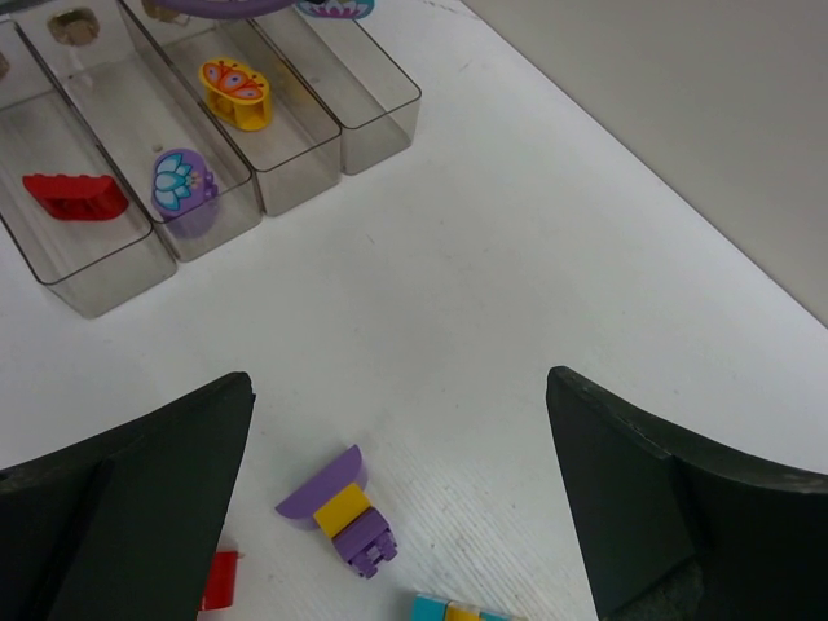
the yellow brick at pixel (349, 503) sideways distance from gripper:
Left 3.6 cm.
tool tip to the purple plastic brick at pixel (346, 471):
19.8 cm.
forward fingertip travel left to the yellow brick at pixel (349, 503):
3.1 cm.
